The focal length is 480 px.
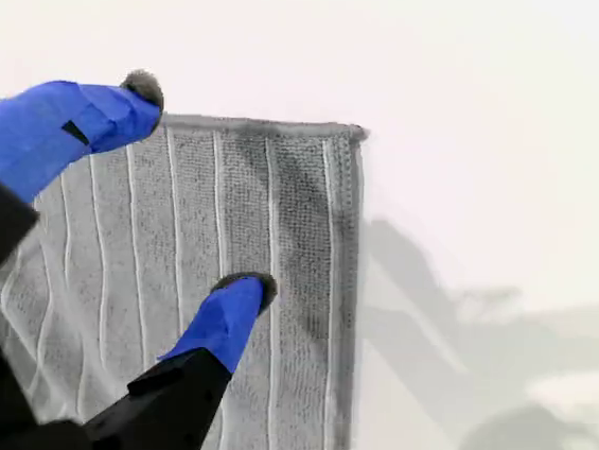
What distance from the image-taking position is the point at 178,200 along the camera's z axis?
0.229 m

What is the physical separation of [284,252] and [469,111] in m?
0.089

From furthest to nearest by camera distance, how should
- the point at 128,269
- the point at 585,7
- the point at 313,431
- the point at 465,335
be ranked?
the point at 128,269 → the point at 313,431 → the point at 465,335 → the point at 585,7

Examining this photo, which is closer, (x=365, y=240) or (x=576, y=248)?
(x=576, y=248)

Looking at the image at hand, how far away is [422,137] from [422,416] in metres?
0.100

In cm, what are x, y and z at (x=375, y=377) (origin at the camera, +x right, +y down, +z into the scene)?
(2.9, 5.9, 18.4)

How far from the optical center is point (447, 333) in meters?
0.165

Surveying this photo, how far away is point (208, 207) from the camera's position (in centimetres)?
21.9

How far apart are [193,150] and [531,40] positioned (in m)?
0.140

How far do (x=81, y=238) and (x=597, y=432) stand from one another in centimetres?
26.1

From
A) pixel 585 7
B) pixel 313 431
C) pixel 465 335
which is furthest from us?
pixel 313 431

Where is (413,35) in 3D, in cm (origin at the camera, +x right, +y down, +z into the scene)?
(3.6, -6.0, 15.6)

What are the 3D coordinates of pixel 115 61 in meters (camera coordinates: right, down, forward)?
(-0.091, -0.081, 0.238)

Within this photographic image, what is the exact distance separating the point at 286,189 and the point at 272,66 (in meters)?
0.048

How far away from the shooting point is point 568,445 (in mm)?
149

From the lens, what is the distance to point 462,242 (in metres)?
0.158

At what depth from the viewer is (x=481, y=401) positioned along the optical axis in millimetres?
163

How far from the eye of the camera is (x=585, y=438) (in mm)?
146

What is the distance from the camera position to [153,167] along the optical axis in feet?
0.769

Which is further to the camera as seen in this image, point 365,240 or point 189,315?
point 189,315

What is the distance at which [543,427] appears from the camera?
15.3 centimetres

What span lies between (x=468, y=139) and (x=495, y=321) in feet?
0.193

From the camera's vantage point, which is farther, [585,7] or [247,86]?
[247,86]
